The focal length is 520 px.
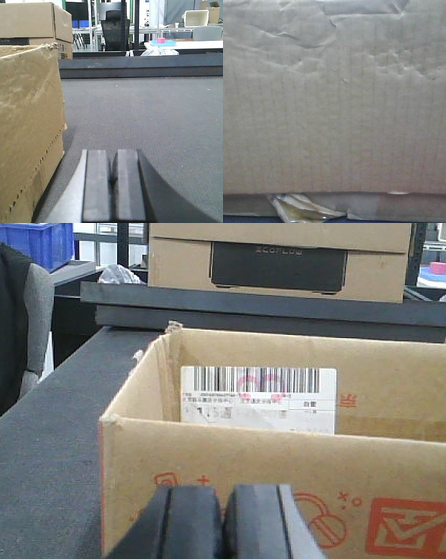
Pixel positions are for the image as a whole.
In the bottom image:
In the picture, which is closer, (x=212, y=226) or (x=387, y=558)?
(x=387, y=558)

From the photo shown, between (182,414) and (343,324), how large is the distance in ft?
2.19

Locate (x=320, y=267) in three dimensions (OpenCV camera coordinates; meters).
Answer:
(0.178, -0.226, 0.953)

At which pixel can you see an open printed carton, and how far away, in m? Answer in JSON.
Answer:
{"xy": [330, 457], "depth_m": 0.221}

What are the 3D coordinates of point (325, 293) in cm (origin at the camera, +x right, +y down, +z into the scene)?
(19.7, -18.8, 99.9)

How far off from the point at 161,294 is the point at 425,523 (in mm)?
772

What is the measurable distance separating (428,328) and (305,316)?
0.751 feet

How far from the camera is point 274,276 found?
962 mm

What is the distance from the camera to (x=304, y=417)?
0.33 meters

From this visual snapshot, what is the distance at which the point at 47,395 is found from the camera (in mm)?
651

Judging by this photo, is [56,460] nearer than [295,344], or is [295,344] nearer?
[295,344]

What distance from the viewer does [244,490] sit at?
0.327 ft

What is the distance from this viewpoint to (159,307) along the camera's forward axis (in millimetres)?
938

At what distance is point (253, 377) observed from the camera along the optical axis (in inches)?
13.09

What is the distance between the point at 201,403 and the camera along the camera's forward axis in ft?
1.14

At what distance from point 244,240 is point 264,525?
0.89 m

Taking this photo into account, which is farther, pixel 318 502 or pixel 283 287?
pixel 283 287

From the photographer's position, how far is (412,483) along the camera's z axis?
8.62 inches
